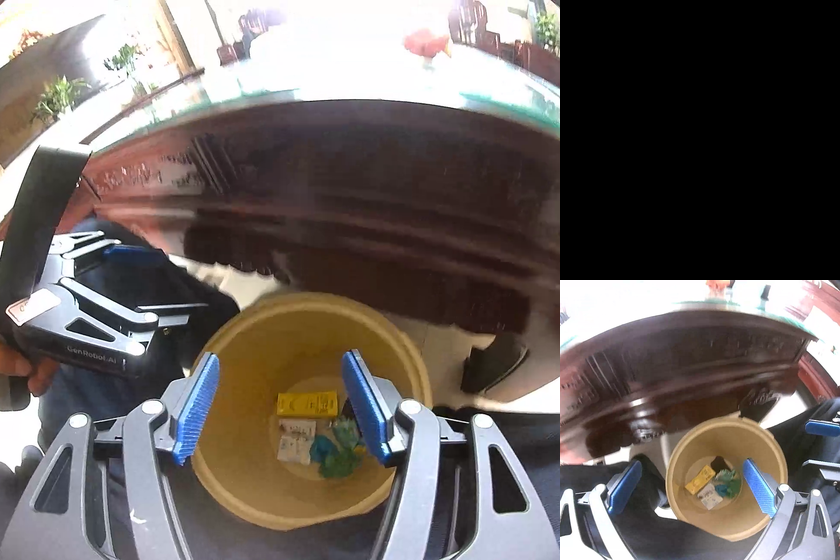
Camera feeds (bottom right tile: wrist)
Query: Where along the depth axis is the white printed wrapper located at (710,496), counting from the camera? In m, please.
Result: roughly 0.424 m
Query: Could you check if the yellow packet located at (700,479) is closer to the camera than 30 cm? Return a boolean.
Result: false
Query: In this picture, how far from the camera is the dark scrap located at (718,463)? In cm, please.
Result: roughly 46.9 cm
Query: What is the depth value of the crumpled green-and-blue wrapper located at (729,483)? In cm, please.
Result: roughly 44.8 cm
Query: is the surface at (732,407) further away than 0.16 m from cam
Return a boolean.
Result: true
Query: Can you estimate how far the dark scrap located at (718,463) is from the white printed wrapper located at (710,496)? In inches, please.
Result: roughly 5.1 in
